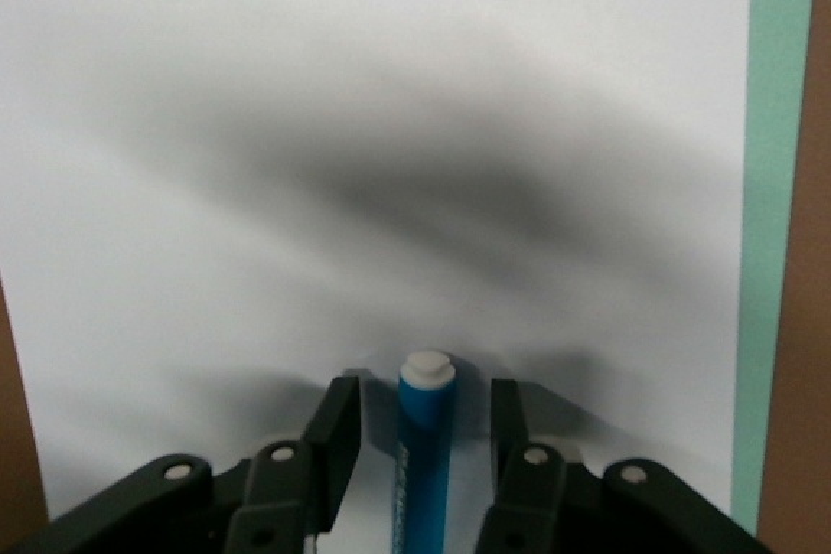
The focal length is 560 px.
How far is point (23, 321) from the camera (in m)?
0.16
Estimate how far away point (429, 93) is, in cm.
14.7
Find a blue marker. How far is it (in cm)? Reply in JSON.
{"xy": [424, 439], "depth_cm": 15.3}
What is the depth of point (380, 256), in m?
0.16
